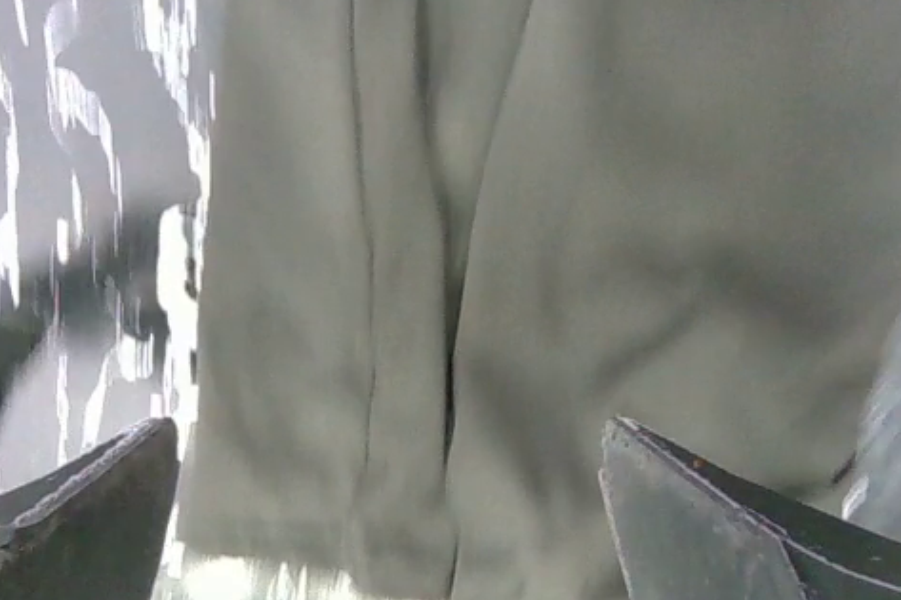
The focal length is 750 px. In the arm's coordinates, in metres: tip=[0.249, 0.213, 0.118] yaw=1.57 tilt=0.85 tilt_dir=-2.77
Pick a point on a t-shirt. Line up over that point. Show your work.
T-shirt: at (576, 220)
Where the gripper would land: (513, 371)
Error right in the image: about 0.021 m
Error up in the image: about 0.049 m
Image right, in the arm's axes = (cos(yaw), sin(yaw)) = (cos(1.57), sin(1.57)) = (0.001, 1.000)
Image up, in the arm's axes = (-sin(yaw), cos(yaw)) = (-1.000, 0.001)
Move = error right * image right + error up * image up = 0.021 * (0.001, 1.000) + 0.049 * (-1.000, 0.001) = (-0.049, 0.021) m
New position = tip + move = (0.249, 0.213) + (-0.049, 0.021) = (0.200, 0.234) m
Distance to move = sqrt((-0.049)^2 + 0.021^2) = 0.053 m
Lined up to begin with (within 0.02 m)? 0.053 >= 0.02, so no
